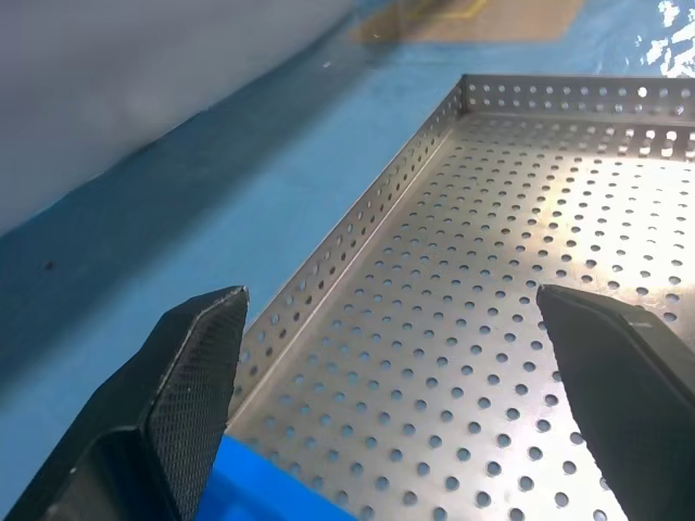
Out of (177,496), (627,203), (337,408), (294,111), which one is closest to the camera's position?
(177,496)

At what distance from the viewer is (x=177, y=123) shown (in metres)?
0.59

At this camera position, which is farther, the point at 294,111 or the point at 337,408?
the point at 294,111

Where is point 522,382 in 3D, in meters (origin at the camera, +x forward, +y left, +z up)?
(0.225, -0.093, -0.064)

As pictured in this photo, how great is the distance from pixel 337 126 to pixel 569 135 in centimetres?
23.3

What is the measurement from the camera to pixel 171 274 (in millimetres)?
355

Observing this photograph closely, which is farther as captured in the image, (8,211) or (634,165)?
(8,211)

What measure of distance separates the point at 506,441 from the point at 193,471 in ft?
0.58

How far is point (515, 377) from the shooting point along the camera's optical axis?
8.99 inches

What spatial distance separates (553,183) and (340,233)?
6.78 inches

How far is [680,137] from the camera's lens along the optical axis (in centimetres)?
33.5

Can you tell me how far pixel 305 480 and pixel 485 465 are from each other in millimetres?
89

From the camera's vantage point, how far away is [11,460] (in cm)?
26.2

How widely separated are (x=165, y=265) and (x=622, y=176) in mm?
375

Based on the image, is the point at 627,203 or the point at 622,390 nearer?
the point at 622,390

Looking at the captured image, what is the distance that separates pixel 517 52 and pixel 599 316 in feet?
1.70

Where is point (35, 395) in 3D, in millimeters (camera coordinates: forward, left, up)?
(295, 220, -94)

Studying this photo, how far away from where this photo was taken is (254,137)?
0.50m

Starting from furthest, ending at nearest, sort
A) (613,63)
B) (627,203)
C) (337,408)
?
(613,63), (627,203), (337,408)

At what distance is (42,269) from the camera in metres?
0.41

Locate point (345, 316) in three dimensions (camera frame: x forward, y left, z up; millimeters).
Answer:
(283, 1, -36)

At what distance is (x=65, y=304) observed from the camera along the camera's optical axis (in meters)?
0.36

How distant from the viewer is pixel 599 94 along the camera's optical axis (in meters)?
0.37
